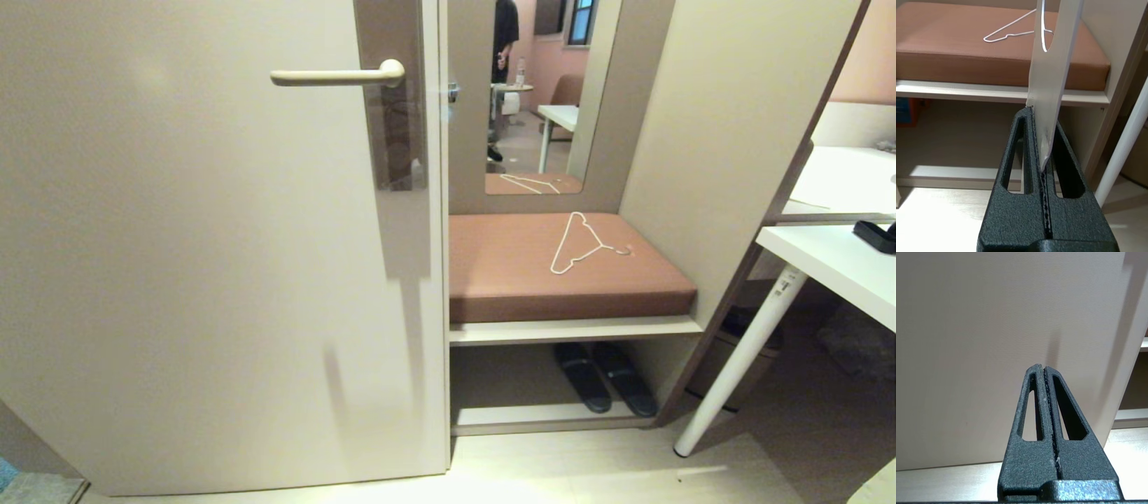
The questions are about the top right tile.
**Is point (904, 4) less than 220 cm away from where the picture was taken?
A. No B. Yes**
B

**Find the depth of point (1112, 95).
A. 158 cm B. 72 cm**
B

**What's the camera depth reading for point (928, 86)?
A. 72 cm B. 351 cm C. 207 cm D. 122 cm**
A

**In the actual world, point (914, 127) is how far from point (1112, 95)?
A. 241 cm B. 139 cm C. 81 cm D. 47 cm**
C

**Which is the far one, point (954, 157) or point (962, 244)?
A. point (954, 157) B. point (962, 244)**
A

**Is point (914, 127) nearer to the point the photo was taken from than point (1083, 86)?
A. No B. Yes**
A

